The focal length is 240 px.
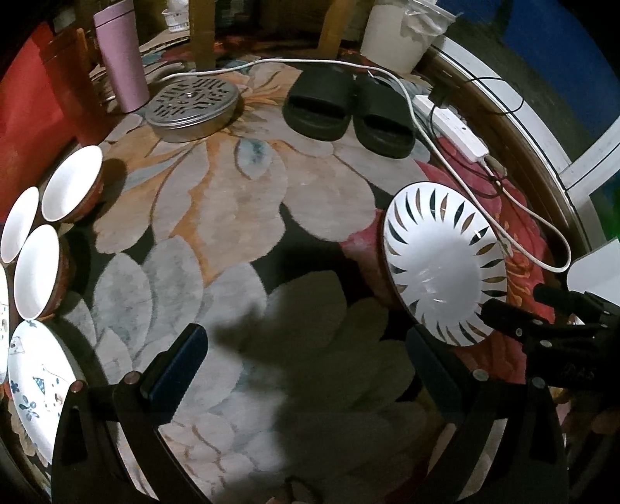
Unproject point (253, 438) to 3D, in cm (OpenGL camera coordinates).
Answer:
(-4.9, -16.0, -16.3)

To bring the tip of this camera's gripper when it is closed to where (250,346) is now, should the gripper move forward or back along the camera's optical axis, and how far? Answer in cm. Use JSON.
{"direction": "forward", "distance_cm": 6.4}

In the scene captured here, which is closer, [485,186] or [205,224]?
[205,224]

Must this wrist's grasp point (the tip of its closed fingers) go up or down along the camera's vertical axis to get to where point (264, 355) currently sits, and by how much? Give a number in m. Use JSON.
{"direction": "down", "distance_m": 0.049}

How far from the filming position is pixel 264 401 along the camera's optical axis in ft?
0.585

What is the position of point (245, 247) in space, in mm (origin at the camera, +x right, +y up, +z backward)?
(-61, 11, -225)

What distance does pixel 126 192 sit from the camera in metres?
0.221

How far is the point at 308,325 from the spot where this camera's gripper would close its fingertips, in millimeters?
83

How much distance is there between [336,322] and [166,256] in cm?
17.8

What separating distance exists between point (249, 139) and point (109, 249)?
219mm

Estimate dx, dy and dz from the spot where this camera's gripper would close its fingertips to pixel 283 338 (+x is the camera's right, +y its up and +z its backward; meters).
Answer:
(-0.022, -0.036, -0.071)

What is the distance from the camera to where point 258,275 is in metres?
0.218

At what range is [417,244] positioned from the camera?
0.839ft

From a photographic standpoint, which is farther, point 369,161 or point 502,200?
point 502,200

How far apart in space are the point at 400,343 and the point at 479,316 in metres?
0.117

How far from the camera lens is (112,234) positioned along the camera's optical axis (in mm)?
201

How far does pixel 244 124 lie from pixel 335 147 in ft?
0.428

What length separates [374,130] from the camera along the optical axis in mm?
310

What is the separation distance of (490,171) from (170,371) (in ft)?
1.813

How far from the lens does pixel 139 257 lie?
200 mm

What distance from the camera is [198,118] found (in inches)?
9.17

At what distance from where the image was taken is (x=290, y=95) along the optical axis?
0.281 m

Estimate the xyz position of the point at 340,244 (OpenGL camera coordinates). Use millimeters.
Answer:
(33, 14, -244)

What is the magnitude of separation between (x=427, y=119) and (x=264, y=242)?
41.5 centimetres

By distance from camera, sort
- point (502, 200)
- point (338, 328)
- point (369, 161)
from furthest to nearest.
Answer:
point (502, 200)
point (369, 161)
point (338, 328)

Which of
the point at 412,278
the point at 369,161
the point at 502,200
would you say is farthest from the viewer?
the point at 502,200

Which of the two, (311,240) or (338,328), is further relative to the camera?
(311,240)
